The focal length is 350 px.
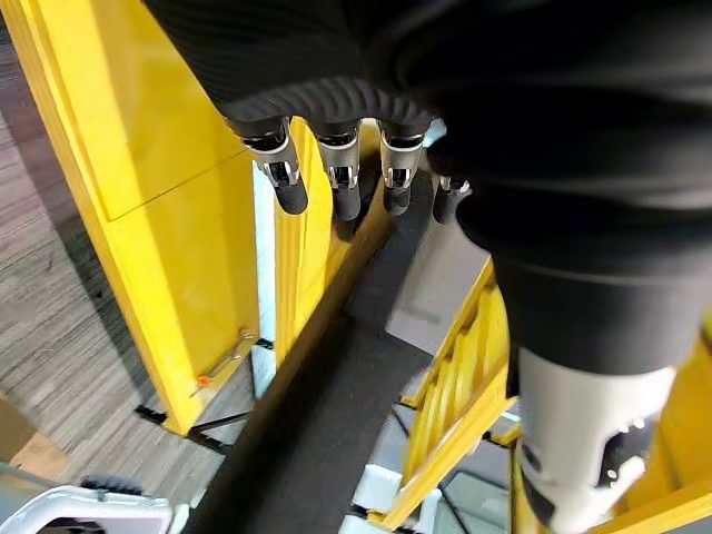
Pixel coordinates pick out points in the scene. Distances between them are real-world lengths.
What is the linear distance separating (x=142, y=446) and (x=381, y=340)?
1153 millimetres

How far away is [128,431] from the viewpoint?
0.93m

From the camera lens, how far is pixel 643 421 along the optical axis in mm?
65

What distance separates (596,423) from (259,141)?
121mm

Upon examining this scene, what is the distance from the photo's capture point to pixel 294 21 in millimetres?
63

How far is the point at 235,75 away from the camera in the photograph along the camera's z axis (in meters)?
0.08

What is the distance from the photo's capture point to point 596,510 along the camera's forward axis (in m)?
0.08

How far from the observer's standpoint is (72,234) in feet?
2.07

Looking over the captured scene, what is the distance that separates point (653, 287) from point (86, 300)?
34.77 inches

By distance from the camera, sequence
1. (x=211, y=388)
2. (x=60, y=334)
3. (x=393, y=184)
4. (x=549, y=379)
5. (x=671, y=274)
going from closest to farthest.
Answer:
(x=671, y=274) → (x=549, y=379) → (x=393, y=184) → (x=60, y=334) → (x=211, y=388)

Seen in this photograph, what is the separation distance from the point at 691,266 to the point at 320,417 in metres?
0.12

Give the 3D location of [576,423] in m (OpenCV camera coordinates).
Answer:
(0.042, 0.027, 0.068)

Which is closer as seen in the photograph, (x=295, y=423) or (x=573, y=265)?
(x=573, y=265)

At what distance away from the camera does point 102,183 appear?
480 millimetres

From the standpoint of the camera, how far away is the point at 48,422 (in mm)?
698

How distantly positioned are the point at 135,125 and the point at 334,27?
1.862 ft

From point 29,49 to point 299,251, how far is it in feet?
1.13

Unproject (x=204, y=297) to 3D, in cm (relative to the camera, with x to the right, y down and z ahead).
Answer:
(-36.2, 2.5, 79.0)

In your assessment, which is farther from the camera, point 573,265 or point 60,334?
point 60,334

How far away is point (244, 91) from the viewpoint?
0.08 meters

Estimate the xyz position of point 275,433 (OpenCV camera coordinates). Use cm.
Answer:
(-3.4, 5.7, 13.5)

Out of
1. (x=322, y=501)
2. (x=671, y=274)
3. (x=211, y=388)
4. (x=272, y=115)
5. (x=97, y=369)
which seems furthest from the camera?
(x=211, y=388)

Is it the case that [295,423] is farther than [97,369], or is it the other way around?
[97,369]
